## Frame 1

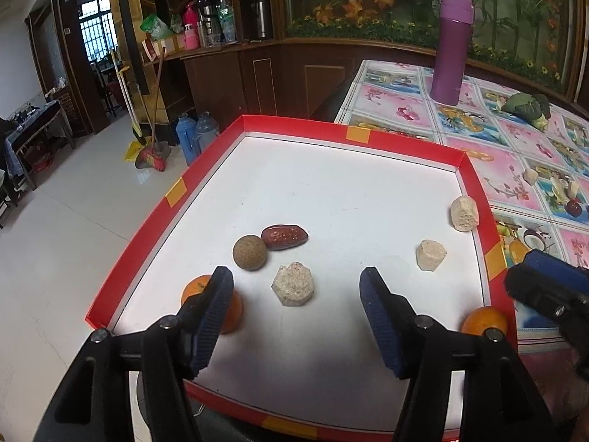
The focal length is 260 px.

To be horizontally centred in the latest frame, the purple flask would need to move left.
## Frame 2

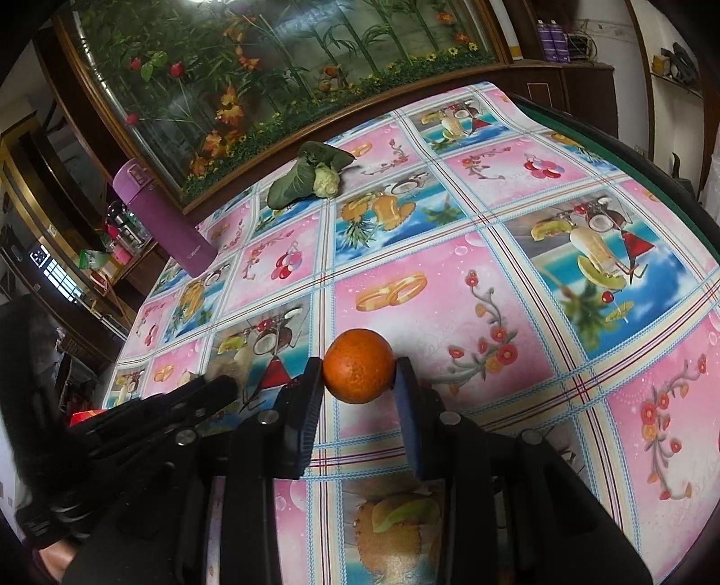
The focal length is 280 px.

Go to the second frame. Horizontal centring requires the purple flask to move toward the right.
